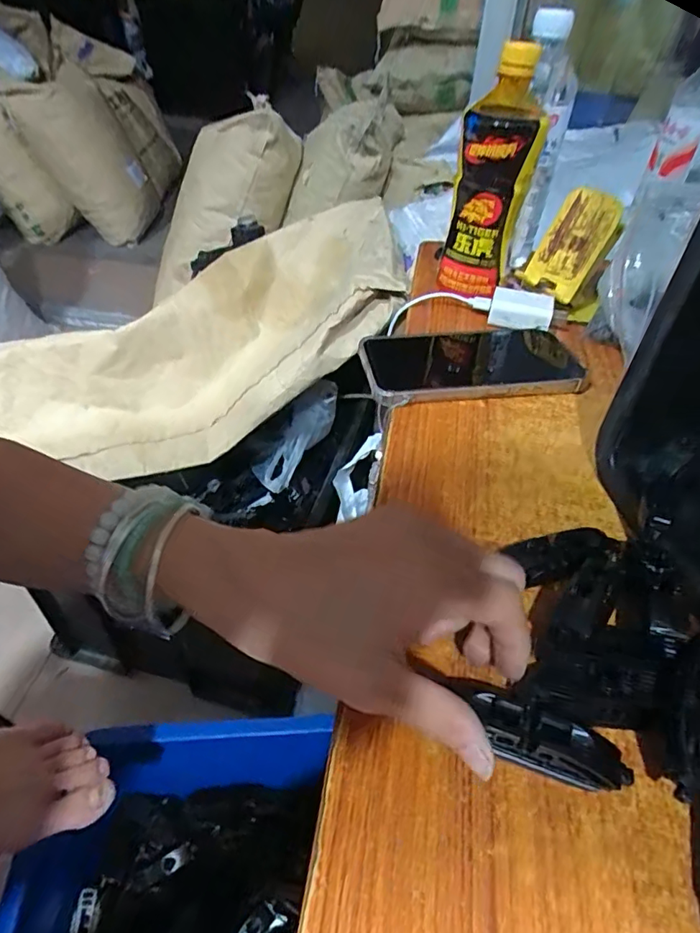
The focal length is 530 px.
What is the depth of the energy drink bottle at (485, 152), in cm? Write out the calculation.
Edge pixels: (521, 39), (470, 297)
Actual size ≈ 22.4 cm
Apparent size = √((521 - 470)² + (297 - 39)²) = 263 px
Depth = focal length × actual size / apparent size = 530 × 22.4 / 263 = 45.1 cm
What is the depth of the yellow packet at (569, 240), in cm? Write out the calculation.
Edge pixels: (609, 194), (546, 293)
Actual size ≈ 10.6 cm
Apparent size = √((609 - 546)² + (293 - 194)²) = 117 px
Depth = focal length × actual size / apparent size = 530 × 10.6 / 117 = 48.0 cm
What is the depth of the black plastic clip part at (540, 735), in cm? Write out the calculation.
Edge pixels: (446, 686), (633, 773)
Actual size ≈ 8.2 cm
Apparent size = √((633 - 446)² + (773 - 686)²) = 206 px
Depth = focal length × actual size / apparent size = 530 × 8.2 / 206 = 21.1 cm
